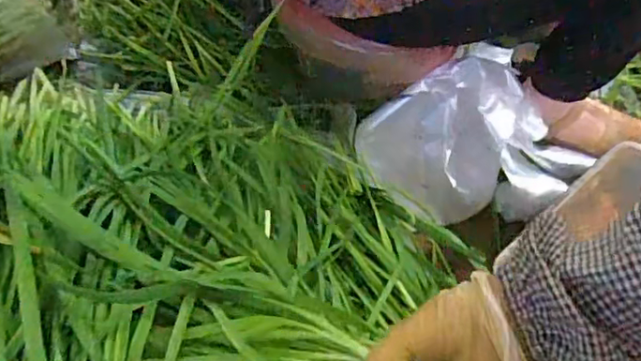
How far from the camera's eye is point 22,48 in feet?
2.424

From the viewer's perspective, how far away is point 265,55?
849 millimetres

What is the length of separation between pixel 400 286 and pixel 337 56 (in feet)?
1.178

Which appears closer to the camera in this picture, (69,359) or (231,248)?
(69,359)

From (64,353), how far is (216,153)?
0.901 feet

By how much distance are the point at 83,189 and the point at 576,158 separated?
26.63 inches

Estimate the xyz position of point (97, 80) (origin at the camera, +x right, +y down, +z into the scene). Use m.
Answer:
(-0.312, -0.144, 0.880)

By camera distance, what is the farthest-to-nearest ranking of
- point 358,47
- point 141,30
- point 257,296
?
point 141,30
point 358,47
point 257,296

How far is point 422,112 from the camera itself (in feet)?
2.804

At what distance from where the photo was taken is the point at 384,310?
611 millimetres

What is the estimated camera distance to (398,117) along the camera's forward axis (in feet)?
2.824

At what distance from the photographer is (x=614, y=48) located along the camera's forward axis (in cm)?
79.6

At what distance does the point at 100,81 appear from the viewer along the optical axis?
0.883m

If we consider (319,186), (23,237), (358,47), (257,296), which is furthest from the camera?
(358,47)

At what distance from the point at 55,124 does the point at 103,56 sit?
31.4cm

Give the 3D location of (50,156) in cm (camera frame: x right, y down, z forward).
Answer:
(-24.9, -2.4, 58.8)

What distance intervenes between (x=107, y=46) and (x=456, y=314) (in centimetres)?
74.7

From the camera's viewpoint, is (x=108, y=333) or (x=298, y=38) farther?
(x=298, y=38)

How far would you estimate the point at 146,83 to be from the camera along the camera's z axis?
922mm

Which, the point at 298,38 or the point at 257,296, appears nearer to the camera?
the point at 257,296

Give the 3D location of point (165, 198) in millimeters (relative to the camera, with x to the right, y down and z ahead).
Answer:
(-147, 16, 600)

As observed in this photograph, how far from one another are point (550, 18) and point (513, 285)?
0.497 metres

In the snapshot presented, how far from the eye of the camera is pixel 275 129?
76.7 cm
